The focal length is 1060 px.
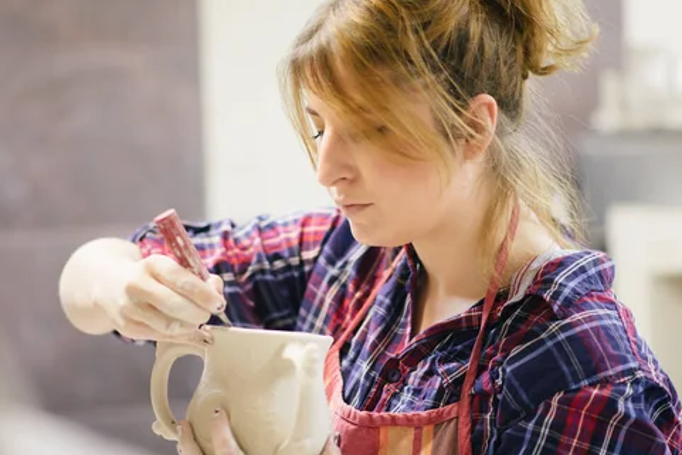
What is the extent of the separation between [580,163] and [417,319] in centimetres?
196

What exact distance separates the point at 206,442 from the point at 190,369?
230 centimetres

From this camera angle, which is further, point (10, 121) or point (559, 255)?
point (10, 121)

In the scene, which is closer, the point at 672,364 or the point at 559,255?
the point at 559,255

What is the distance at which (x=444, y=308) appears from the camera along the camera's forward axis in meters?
1.20

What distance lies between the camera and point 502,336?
1.10 meters

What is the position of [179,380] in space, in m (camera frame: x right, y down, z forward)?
(-0.50, 0.47, 3.26)

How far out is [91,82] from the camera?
3.16m

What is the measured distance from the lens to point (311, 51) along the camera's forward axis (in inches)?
42.8

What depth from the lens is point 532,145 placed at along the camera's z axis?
122 centimetres

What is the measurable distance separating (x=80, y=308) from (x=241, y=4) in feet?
7.11

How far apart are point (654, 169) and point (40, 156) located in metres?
1.77

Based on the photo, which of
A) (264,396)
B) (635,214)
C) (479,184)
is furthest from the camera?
(635,214)

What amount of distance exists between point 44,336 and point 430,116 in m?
2.38

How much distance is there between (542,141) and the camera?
4.06 feet

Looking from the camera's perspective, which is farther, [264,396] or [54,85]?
[54,85]

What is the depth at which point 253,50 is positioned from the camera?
10.7 ft

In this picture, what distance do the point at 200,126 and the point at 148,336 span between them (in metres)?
2.24

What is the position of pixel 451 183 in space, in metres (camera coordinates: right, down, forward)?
(0.12, -0.05, 1.12)

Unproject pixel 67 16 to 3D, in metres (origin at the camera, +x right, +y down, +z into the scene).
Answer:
(-0.81, -0.63, 3.15)

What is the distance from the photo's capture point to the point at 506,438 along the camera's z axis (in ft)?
3.40

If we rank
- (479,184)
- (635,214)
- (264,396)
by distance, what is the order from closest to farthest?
1. (264,396)
2. (479,184)
3. (635,214)

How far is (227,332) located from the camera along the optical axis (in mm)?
987
